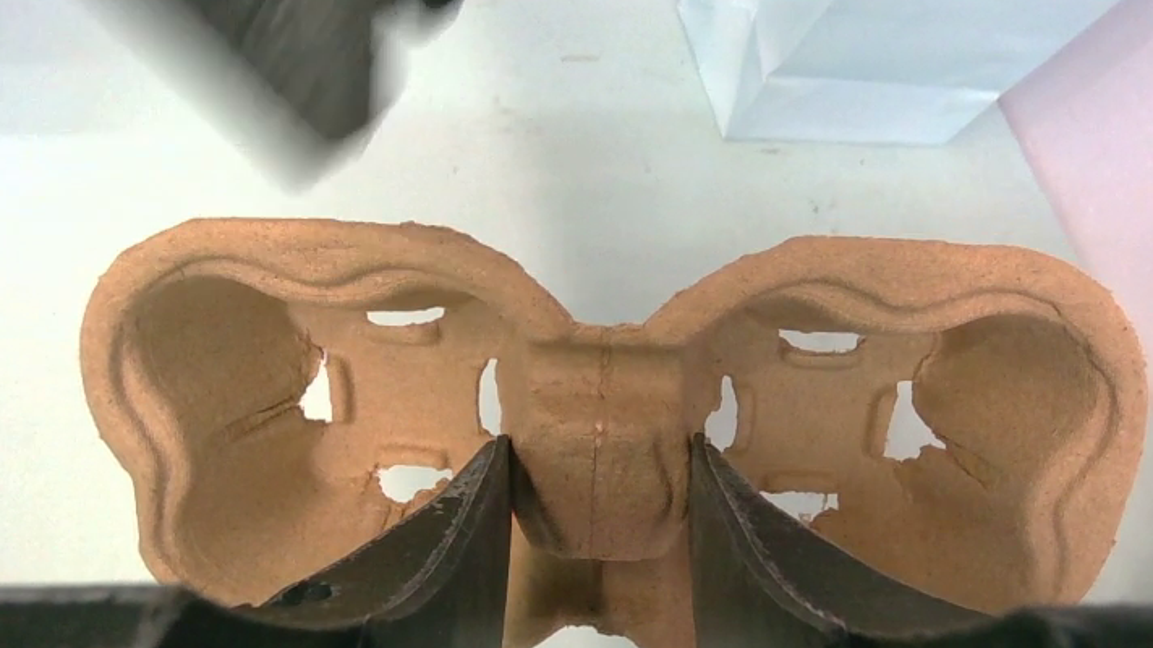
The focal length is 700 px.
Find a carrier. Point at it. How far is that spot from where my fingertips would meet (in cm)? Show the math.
Where the fingertips would meet: at (600, 457), depth ≈ 14.9 cm
Carrier: at (240, 362), depth ≈ 15.7 cm
Forward = object depth - fingertip depth = 15.7 - 14.9 = 0.8 cm
Right of the fingertips ≈ -8.2 cm
Down from the fingertips ≈ -2.0 cm
Distance = sqrt(forward^2 + right^2 + down^2) = sqrt(0.8^2 + (-8.2)^2 + (-2.0)^2) = 8.5 cm
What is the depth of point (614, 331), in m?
0.132
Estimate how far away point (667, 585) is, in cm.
15.3
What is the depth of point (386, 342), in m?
0.162
